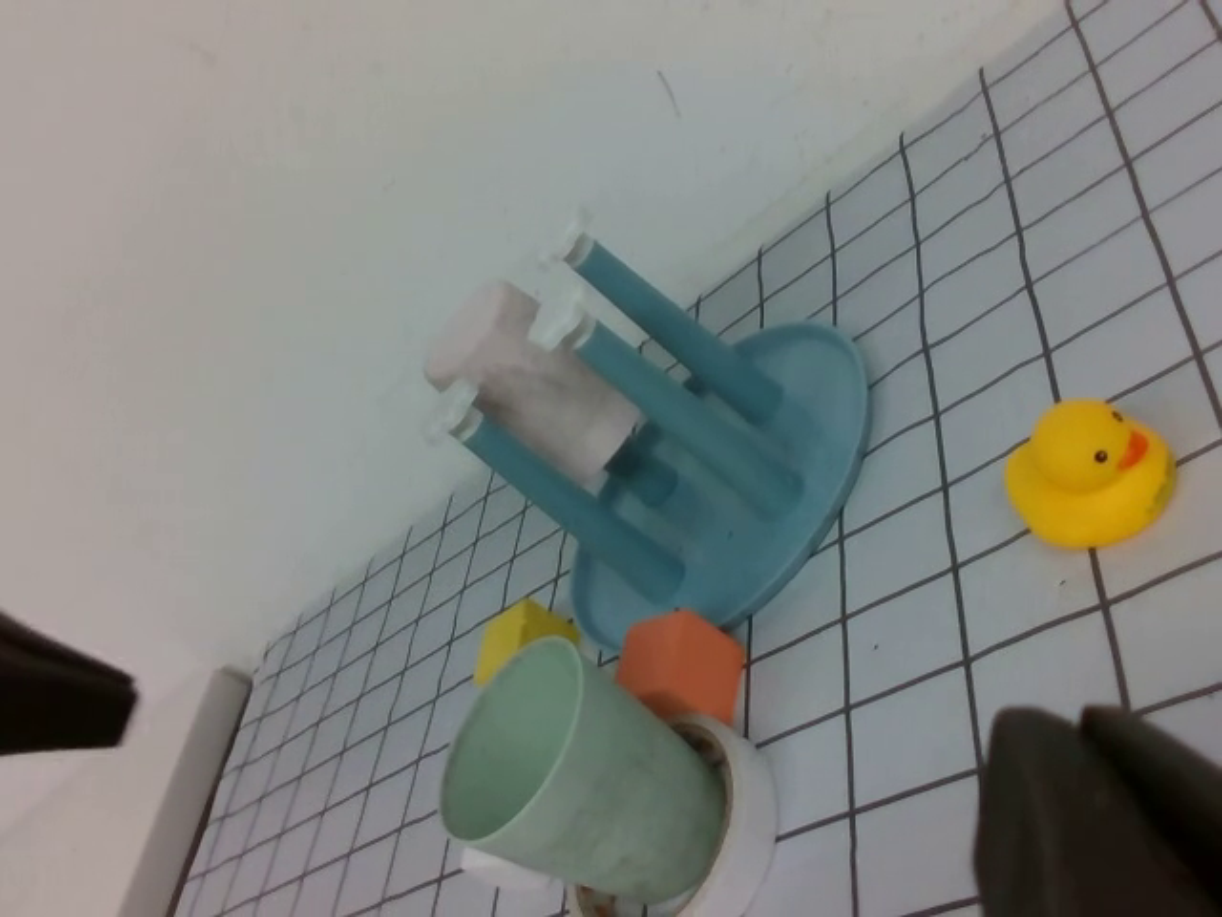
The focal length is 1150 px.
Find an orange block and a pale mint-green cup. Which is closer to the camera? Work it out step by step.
Orange block: at (680, 667), depth ≈ 40.5 cm
Pale mint-green cup: at (569, 784), depth ≈ 33.9 cm
Compare the depths: 33.9 < 40.5
Closer to the camera: pale mint-green cup
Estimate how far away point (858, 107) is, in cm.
55.6
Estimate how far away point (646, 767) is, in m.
0.360
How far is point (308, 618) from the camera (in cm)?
78.9
